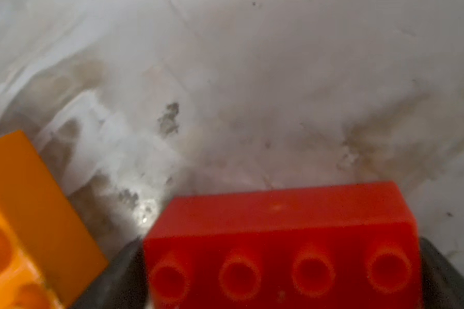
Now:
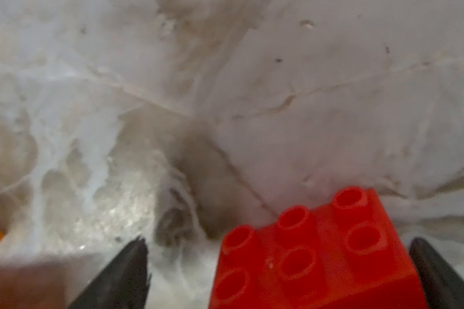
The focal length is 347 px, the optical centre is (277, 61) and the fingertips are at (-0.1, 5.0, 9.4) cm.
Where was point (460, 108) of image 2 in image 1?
out of view
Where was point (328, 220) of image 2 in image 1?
out of view
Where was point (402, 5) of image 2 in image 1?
out of view
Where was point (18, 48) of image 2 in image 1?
[203, 147]
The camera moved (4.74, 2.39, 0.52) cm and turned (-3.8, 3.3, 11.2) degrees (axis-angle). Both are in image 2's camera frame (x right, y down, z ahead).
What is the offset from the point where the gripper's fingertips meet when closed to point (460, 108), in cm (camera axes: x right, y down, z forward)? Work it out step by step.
Same point in image 1: out of view, so can't triangulate
Depth: about 9.8 cm
Right of the camera = (x - centre x) * depth / focal length = (460 - 277) * 9.8 / 347 = 5.2 cm
Down from the camera = (y - centre y) * depth / focal length = (108 - 61) * 9.8 / 347 = 1.3 cm
From the fingertips = (right, down, depth) - fingertips = (5.2, 1.3, 9.8) - (-0.1, 5.0, 9.4) = (5.3, -3.7, 0.4) cm
If I closed now, would that point be between the fingertips? no
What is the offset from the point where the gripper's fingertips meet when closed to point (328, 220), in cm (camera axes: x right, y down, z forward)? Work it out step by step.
Same point in image 1: out of view, so can't triangulate
Depth: about 9.3 cm
Right of the camera: about 1.4 cm
Down from the camera: about 4.0 cm
From the fingertips = (right, down, depth) - fingertips = (1.4, 4.0, 9.3) - (-0.1, 5.0, 9.4) = (1.5, -1.0, -0.1) cm
If I closed now, would that point be between the fingertips? maybe
